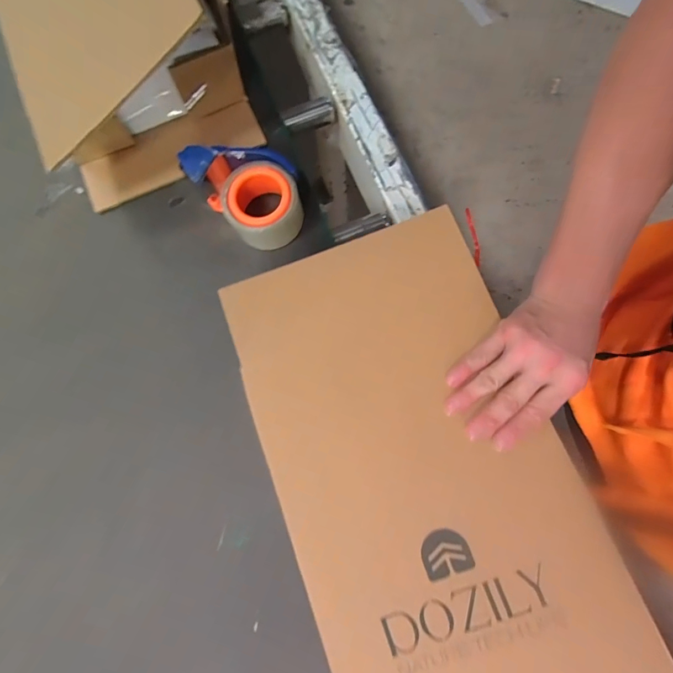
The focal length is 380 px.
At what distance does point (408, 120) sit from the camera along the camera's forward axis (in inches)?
57.27

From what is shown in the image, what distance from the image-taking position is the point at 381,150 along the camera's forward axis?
0.520 metres

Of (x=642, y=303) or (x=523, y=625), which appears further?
(x=642, y=303)

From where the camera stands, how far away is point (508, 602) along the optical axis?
309mm

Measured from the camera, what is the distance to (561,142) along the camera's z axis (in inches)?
54.49

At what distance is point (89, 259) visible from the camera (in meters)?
0.508

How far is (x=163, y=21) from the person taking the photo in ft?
1.209

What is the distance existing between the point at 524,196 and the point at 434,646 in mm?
1431

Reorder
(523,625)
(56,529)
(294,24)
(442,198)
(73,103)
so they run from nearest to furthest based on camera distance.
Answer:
(523,625) < (73,103) < (56,529) < (294,24) < (442,198)

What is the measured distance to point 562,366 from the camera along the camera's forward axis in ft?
1.023

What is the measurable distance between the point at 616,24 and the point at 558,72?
32.5 centimetres

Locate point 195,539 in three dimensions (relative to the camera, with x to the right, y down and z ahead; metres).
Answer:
(-0.197, 0.283, 0.542)

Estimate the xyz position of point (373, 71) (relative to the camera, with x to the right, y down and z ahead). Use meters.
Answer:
(0.159, -1.124, 1.593)

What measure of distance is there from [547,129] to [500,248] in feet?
1.720

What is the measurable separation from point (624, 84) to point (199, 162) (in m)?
0.405

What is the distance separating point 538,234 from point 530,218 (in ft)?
0.223

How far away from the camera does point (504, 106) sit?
1.479 meters

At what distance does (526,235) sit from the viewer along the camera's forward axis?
4.402 ft

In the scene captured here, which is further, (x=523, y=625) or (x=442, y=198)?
(x=442, y=198)

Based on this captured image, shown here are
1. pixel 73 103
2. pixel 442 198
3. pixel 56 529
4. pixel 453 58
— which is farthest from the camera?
pixel 453 58

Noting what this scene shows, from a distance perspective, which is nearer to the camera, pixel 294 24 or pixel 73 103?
pixel 73 103

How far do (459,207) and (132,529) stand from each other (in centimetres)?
134.6

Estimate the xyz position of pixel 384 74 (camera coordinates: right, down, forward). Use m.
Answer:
(0.201, -1.100, 1.575)
